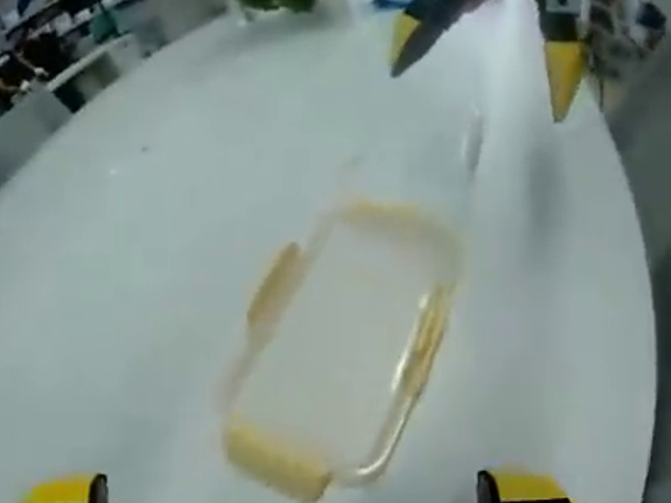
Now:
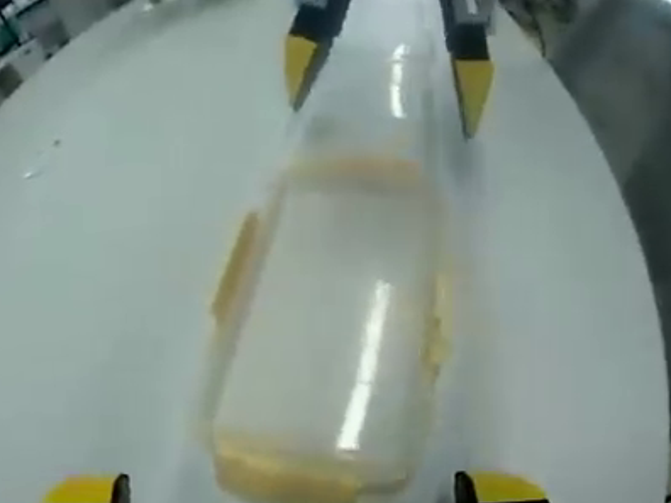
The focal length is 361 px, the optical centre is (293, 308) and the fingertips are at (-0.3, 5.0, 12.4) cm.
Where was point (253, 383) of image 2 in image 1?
[267, 382]
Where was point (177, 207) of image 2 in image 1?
[237, 224]
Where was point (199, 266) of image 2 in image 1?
[245, 279]
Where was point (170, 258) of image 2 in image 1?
[223, 268]
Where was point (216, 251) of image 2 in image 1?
[261, 268]
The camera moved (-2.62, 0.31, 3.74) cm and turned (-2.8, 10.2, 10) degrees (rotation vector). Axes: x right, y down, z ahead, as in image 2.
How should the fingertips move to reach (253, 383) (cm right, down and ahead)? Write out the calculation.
Same point in image 1: (267, 382)
Lens distortion: small
Without the rotation = (267, 382) rotated by (2.8, -10.2, -10) degrees = (214, 375)
Parallax in x = 214 - 253 = -39 px
Pixels from centre = 214 - 293 = -79 px
Depth = (focal length * move right - pixels from centre * move ahead) / parallax = (361 * (-2.62) - (-79) * 3.74) / (-39) = (-945.82 - (-295.46)) / (-39) = -650.36 / (-39) = 16.7 cm
Right of the camera = (x - centre x) * depth / focal length = (253 - 293) * 16.7 / 361 = -1.9 cm
Down from the camera = (y - centre y) * depth / focal length = (383 - 308) * 16.7 / 361 = 3.5 cm
Offset = (right, down, depth) - fingertips = (-1.9, 3.5, 16.7) - (-0.3, 5.0, 12.4) = (-1.6, -1.5, 4.3) cm
Would the fingertips close on that exact spot? no
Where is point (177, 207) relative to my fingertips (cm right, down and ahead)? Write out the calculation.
Same point in image 1: (237, 224)
Lens distortion: too large to triangulate
Depth by eye: about 24.3 cm
Right of the camera: about -8.4 cm
Down from the camera: about -7.2 cm
Offset = (right, down, depth) - fingertips = (-8.4, -7.2, 24.3) - (-0.3, 5.0, 12.4) = (-8.1, -12.2, 11.9) cm
Would the fingertips close on that exact spot? no
